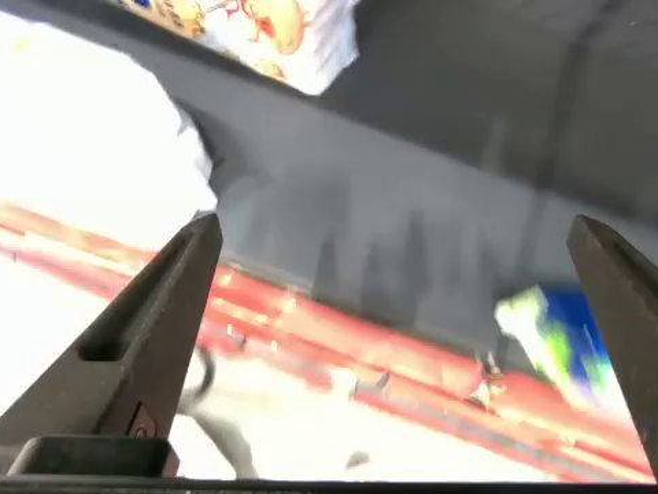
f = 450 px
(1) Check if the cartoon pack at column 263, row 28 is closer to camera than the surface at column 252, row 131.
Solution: yes
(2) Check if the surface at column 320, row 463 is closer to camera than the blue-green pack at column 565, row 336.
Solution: no
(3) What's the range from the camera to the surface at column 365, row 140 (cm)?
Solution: 35.3 centimeters or so.
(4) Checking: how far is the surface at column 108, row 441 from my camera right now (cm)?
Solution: 6.5 centimeters or so.
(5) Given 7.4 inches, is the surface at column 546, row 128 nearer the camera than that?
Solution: no
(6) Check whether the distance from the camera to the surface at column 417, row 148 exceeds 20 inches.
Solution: no
